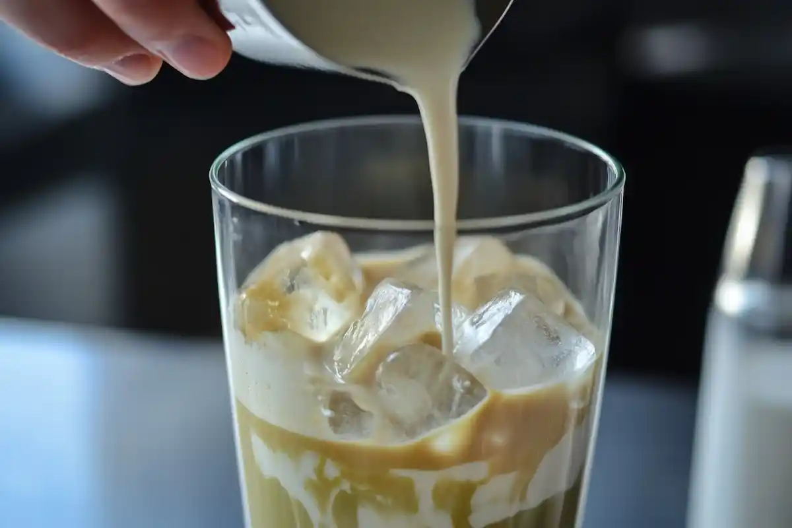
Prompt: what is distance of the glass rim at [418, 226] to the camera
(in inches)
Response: 10.8 inches

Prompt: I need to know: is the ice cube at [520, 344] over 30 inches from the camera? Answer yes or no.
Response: no

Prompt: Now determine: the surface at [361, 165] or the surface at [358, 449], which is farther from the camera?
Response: the surface at [361, 165]

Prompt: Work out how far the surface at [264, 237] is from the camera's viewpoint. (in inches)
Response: 11.8 inches

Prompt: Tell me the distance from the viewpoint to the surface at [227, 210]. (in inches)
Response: 11.9 inches

